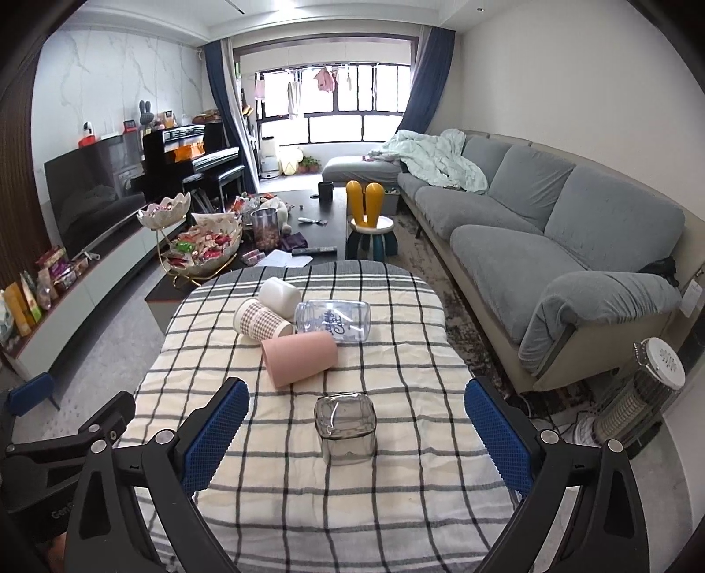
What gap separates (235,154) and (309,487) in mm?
3421

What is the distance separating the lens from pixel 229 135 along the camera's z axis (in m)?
2.67

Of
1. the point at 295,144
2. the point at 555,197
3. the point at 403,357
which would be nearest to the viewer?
the point at 403,357

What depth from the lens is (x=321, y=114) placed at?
371.4 centimetres

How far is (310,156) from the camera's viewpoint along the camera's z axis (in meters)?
4.19

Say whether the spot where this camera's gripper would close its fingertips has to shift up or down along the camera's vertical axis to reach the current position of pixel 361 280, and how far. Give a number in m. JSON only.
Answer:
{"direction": "up", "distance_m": 0.087}

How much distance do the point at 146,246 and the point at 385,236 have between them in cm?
174.8

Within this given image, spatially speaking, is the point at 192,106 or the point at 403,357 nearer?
the point at 403,357

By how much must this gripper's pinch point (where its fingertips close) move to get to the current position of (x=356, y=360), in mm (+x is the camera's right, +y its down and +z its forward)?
(-1, 56, 304)

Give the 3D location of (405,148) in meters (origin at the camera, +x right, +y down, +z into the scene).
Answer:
(0.466, -1.477, 2.269)

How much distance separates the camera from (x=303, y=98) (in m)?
3.46

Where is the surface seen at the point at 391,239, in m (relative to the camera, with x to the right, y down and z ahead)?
(0.222, -0.401, 1.658)

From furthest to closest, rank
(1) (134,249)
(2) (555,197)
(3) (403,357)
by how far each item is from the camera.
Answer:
(1) (134,249) > (2) (555,197) > (3) (403,357)

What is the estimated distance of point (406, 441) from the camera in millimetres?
319

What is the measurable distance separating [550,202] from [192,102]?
3.81m

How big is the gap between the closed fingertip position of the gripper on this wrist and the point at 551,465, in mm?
95

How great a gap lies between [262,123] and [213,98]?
4.547 ft

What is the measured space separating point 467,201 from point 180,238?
149.0 cm

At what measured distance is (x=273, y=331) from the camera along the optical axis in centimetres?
42.3

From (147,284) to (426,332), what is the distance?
195.7 centimetres

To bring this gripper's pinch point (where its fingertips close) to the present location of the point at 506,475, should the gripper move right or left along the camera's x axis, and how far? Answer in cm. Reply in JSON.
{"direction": "right", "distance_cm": 4.9}

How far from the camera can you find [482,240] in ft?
3.28

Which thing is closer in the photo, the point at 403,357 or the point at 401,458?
the point at 401,458

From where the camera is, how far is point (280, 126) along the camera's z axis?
3.80m

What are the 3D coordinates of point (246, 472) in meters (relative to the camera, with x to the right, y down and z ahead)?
(-0.140, 0.214, 0.275)

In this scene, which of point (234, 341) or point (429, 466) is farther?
point (234, 341)

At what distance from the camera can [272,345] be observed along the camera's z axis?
0.36 metres
